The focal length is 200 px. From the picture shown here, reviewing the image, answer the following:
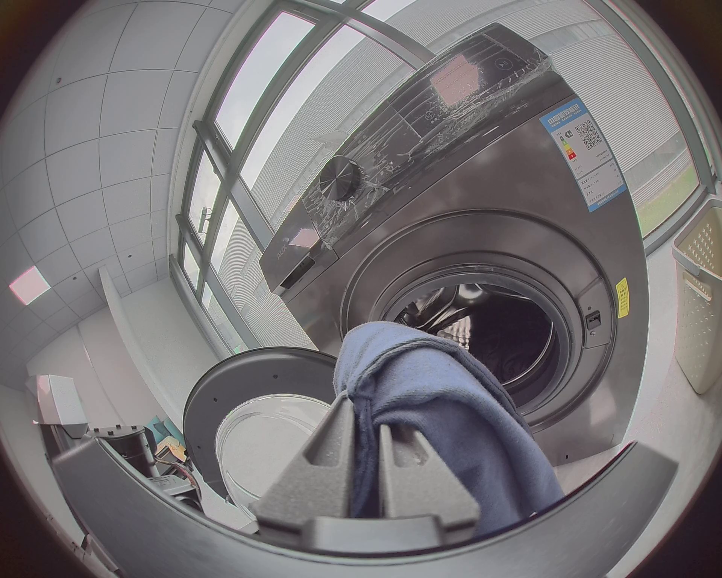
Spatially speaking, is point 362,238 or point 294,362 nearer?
point 362,238

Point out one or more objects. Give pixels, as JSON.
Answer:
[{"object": "blue garment", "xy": [443, 407]}, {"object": "beige laundry basket", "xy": [700, 301]}]

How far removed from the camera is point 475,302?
0.50 meters

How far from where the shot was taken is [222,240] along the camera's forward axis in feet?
6.04

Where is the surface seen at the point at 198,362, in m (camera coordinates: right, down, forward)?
(-2.841, 1.281, 2.653)

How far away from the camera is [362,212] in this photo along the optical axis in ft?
0.79

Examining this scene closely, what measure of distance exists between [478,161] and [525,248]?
107 mm

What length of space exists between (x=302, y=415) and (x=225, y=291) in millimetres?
2633

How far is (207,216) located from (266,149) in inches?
45.57

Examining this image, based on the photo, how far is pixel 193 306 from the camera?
275.2 centimetres

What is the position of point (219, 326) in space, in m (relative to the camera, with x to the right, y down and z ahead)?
(-2.479, 0.651, 2.902)

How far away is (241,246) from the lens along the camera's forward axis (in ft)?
5.52

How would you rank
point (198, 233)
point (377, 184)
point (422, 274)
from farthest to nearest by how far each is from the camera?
point (198, 233)
point (422, 274)
point (377, 184)

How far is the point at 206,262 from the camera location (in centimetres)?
223.9

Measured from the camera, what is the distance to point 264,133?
112.3cm

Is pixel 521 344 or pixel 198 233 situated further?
pixel 198 233

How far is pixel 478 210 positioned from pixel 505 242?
1.87 inches

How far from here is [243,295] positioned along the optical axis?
205.9cm
